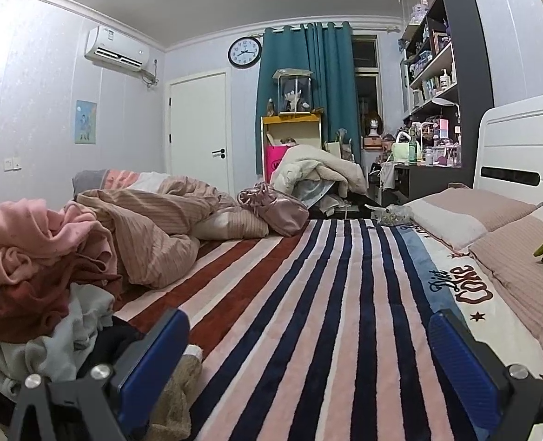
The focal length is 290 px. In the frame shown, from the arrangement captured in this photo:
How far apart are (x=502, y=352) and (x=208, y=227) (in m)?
1.043

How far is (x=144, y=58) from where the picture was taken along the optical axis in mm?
2732

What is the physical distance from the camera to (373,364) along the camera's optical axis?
1.284 ft

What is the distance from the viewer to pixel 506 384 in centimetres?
5.1

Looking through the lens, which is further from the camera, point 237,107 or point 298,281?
point 237,107

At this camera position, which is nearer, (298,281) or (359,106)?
(298,281)

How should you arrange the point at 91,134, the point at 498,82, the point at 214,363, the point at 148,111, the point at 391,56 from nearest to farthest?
the point at 214,363 < the point at 498,82 < the point at 91,134 < the point at 391,56 < the point at 148,111

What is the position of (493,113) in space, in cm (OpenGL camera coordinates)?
(116.5, 59.9, -111.2)

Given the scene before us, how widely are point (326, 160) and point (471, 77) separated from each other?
115.9 centimetres

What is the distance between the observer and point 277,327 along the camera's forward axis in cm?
54.1

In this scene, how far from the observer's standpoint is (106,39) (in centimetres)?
207.1

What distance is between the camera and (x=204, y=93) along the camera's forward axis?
3.295 metres

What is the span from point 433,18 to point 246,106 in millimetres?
2277

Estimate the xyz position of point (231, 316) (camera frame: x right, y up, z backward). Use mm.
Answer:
(-89, -205, -588)

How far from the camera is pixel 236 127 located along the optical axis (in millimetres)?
3287

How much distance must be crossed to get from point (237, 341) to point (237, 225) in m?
0.700

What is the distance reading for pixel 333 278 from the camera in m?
0.772

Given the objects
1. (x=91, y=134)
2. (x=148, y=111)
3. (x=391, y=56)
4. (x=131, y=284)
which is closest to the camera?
(x=131, y=284)

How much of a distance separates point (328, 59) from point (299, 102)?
0.637 m

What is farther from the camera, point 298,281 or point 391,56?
point 391,56

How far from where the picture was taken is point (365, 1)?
2.323 metres

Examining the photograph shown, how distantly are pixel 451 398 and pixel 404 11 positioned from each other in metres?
3.034

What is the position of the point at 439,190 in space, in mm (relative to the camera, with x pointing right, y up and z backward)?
(967, 182, -1449)
